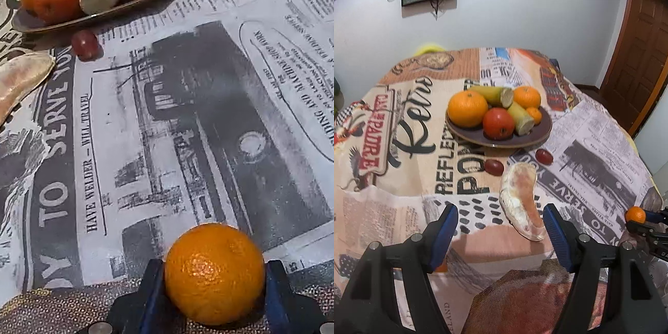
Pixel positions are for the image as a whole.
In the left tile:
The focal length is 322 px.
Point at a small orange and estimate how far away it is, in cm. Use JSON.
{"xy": [215, 281], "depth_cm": 10.1}
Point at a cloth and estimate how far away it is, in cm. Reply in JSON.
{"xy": [273, 109], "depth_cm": 16.1}
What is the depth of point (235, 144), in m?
0.154
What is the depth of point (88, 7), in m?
0.227
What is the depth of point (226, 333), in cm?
10.9
